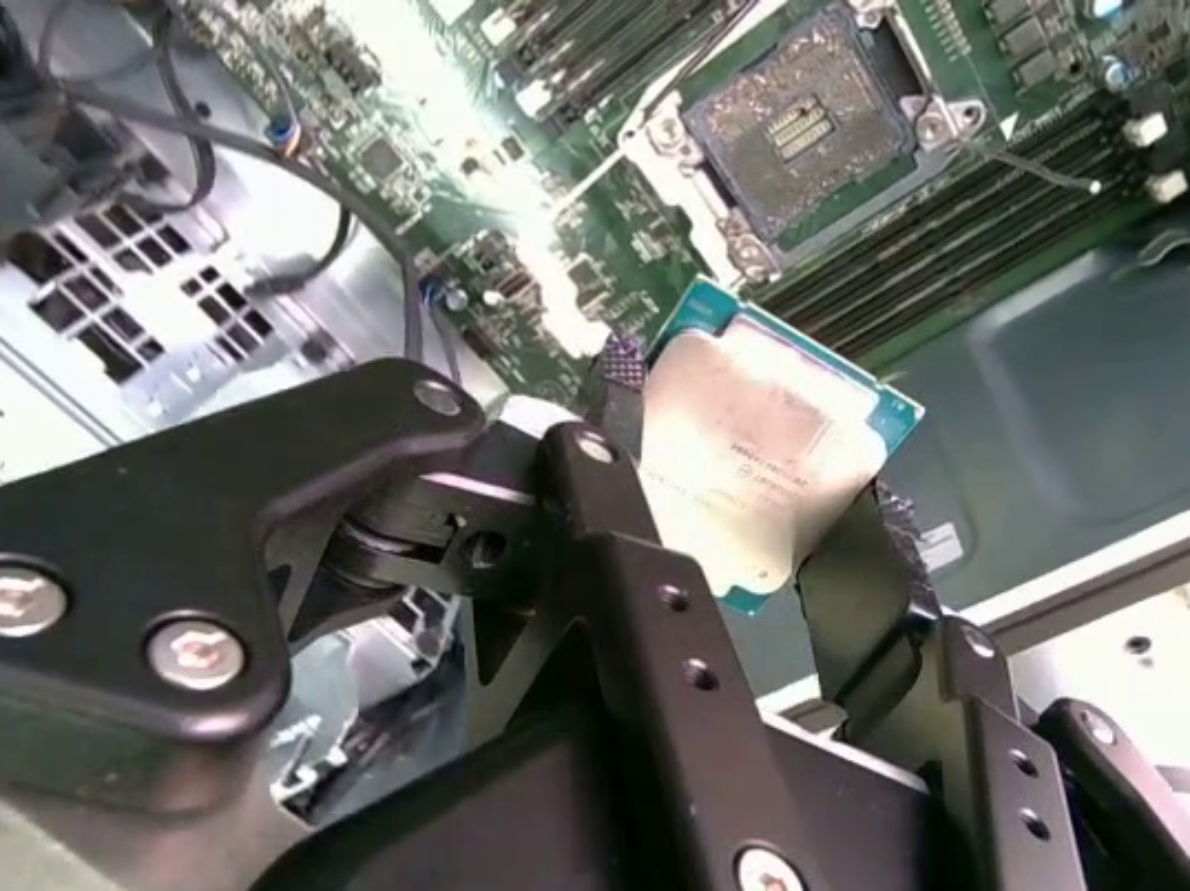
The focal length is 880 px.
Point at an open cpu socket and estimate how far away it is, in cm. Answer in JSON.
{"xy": [815, 116], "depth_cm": 28.0}
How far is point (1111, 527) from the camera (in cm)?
21.1
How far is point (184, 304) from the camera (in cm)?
30.8
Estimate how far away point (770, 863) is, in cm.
6.4
